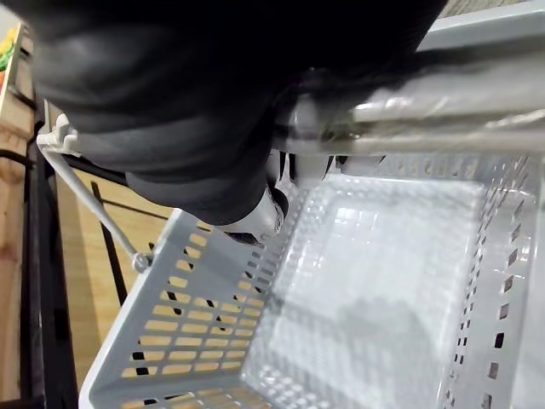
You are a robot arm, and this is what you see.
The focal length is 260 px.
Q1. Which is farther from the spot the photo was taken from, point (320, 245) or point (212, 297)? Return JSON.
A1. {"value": "point (320, 245)"}

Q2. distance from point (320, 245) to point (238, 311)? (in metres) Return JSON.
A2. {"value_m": 0.137}

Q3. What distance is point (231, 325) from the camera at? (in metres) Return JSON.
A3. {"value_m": 0.321}

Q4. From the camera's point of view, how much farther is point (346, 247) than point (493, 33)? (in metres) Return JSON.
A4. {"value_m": 0.180}

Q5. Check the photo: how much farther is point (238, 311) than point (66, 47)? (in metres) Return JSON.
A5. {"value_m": 0.287}

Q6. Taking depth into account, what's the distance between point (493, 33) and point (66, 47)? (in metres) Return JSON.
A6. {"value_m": 0.220}

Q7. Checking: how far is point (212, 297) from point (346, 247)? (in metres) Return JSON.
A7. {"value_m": 0.177}

